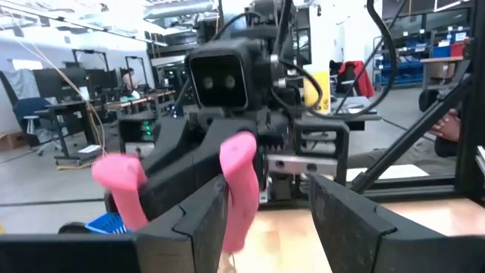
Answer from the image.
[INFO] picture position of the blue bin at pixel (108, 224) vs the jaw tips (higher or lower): lower
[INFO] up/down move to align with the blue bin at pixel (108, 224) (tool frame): 0.240 meters down
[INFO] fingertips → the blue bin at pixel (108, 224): 0.438 meters
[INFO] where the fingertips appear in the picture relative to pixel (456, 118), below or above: below
